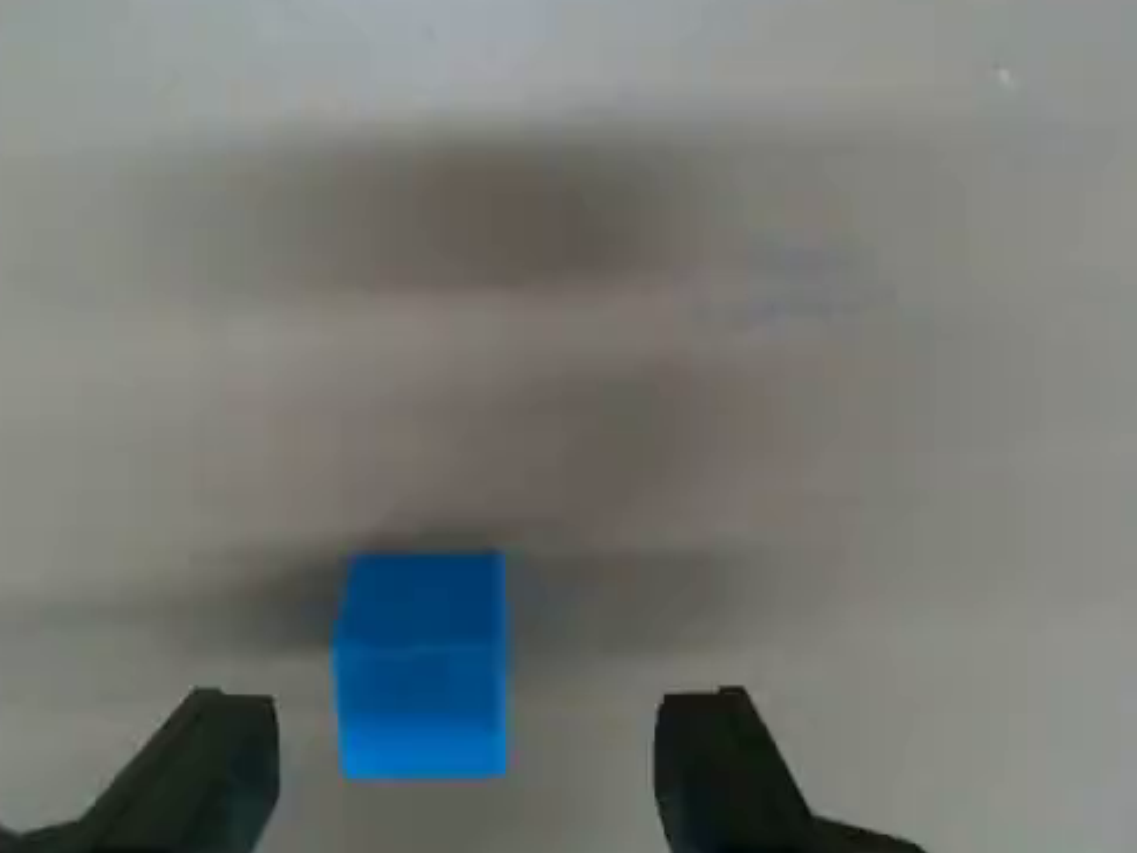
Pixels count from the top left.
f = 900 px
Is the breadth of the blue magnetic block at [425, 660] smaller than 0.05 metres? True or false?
true
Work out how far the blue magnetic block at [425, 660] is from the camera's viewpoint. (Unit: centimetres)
17.8
